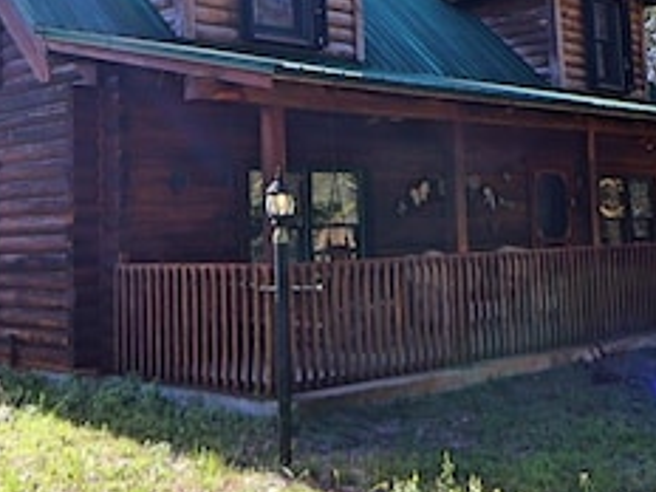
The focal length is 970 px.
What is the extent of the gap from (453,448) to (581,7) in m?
10.4

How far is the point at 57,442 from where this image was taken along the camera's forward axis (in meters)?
7.25

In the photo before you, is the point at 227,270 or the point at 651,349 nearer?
the point at 227,270

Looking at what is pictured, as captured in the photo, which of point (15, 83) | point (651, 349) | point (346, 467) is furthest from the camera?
point (651, 349)

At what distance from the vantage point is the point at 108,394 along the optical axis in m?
8.58

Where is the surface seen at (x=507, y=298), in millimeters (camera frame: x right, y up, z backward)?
(1779, -496, -10062)

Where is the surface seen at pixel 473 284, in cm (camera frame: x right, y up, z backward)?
(139, -34, -968)

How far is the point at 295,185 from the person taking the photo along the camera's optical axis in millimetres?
11070

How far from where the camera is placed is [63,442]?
726cm

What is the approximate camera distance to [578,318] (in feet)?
36.0

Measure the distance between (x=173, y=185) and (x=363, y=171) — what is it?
2.85 metres

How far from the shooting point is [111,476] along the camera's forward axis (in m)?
6.26

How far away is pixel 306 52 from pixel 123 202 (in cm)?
301

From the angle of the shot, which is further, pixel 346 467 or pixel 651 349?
pixel 651 349

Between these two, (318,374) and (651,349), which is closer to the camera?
(318,374)

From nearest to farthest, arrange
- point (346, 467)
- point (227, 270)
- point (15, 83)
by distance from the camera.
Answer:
point (346, 467) < point (227, 270) < point (15, 83)

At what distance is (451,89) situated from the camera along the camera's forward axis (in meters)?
8.96

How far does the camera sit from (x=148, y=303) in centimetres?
898

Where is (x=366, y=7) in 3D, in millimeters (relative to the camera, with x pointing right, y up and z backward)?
(527, 3405, -13604)

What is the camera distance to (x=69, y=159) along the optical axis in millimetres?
9349

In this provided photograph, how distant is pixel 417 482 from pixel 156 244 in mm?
4553

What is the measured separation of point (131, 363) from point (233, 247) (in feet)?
6.09

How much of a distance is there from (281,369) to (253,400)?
1.22 metres
